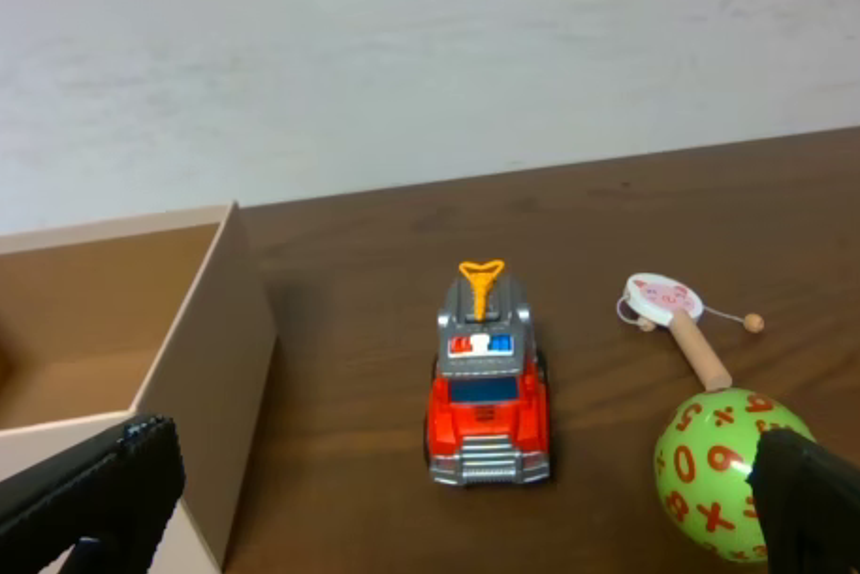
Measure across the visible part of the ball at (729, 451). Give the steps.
True size ≈ 6.3 cm
Opposite edges: (695, 541), (753, 392)
Size in the image = √((753 - 695)² + (541 - 392)²) = 160 px
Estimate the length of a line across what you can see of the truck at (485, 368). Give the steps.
True size ≈ 11.0 cm
Opposite edges: (482, 264), (489, 483)
Size in the image = √((489 - 482)² + (483 - 264)²) = 219 px
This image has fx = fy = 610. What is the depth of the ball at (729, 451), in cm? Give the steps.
Depth = focal length × true size / size in the image = 610 × 6.3 / 160 = 24.0 cm
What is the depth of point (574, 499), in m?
0.287
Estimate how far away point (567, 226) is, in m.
0.517
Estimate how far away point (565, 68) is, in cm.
58.2
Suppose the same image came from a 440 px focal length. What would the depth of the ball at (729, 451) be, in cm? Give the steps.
Depth = focal length × true size / size in the image = 440 × 6.3 / 160 = 17.3 cm
